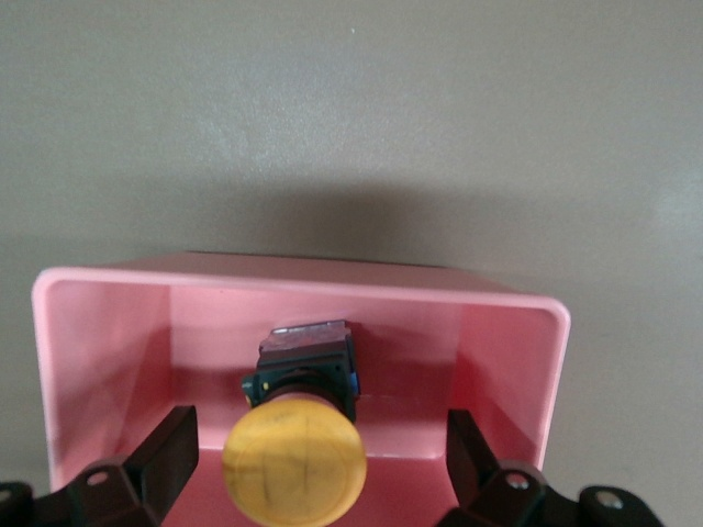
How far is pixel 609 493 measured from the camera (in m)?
0.097

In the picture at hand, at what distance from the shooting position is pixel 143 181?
0.560ft

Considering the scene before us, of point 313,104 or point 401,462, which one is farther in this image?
point 401,462

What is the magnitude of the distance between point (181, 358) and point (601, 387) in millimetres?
192

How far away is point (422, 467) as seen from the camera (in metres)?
0.195

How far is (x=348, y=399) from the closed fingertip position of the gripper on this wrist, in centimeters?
2.2

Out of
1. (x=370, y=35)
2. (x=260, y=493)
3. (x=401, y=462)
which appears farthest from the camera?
(x=401, y=462)

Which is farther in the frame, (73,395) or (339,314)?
(339,314)

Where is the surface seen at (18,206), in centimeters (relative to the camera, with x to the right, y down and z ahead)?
(-13.6, -2.4, 17.0)

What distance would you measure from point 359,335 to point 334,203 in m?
0.058

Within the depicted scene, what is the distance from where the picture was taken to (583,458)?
0.672 ft

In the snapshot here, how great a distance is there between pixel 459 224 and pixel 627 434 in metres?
0.134

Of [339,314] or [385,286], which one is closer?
[385,286]

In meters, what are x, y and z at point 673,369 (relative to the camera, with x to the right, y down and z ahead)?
(0.150, 0.049, 0.197)

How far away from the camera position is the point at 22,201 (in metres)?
0.170

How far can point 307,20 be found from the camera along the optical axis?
16.2 cm

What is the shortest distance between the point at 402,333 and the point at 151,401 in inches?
4.18

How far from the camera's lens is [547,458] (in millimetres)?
204

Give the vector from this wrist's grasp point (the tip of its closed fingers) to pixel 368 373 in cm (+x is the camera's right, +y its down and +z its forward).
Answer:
(1.7, -1.1, 2.6)

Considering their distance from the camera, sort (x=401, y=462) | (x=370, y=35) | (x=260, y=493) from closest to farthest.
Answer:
(x=260, y=493) < (x=370, y=35) < (x=401, y=462)

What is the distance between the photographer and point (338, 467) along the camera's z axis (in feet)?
0.355

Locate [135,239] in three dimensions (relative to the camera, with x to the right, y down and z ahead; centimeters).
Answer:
(-9.0, -1.0, 17.5)

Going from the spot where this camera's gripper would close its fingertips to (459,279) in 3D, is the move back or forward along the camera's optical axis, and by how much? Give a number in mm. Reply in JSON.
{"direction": "back", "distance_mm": 18}

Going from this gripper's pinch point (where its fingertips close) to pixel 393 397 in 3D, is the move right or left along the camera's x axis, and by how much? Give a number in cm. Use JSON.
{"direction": "right", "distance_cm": 2.9}

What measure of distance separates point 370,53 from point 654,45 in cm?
11.4

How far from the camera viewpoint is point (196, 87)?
0.540ft

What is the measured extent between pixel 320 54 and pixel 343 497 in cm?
15.3
